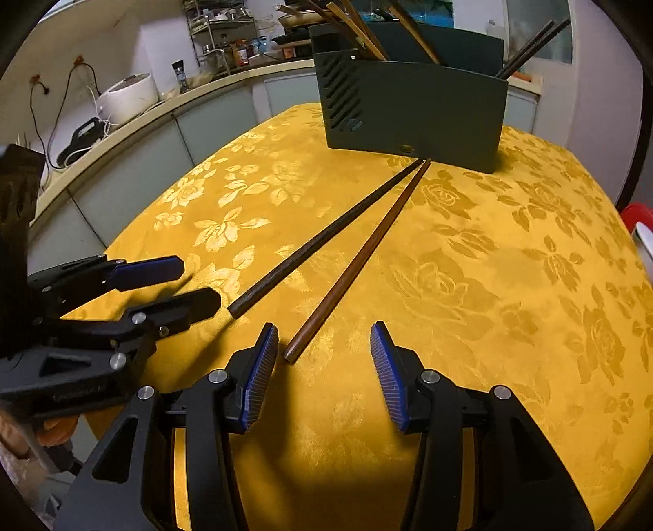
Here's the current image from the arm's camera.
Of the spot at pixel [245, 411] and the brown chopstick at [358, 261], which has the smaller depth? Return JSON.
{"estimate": "spot at pixel [245, 411]"}

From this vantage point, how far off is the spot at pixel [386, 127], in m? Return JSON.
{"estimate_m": 0.244}

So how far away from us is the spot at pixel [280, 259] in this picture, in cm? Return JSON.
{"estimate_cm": 17.5}

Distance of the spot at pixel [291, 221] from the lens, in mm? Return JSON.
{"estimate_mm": 202}

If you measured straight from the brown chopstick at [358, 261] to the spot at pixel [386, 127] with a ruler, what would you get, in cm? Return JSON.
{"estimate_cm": 17.9}

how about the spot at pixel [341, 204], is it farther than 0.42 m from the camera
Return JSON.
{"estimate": false}

